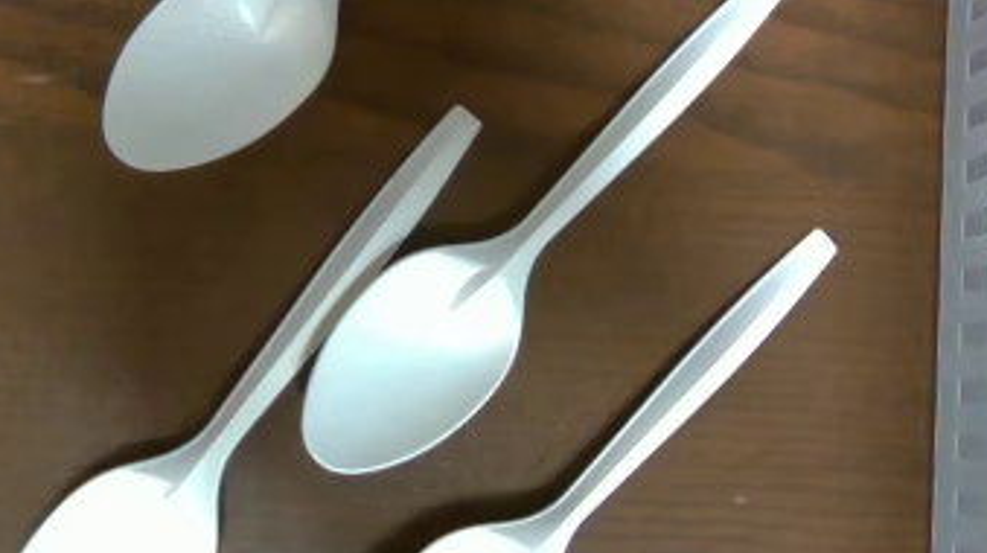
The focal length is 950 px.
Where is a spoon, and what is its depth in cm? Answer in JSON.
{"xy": [420, 350], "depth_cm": 21.2}
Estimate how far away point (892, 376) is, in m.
0.240
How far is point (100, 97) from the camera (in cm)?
21.3
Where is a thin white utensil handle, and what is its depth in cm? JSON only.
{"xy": [764, 307], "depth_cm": 23.5}
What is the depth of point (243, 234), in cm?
21.7
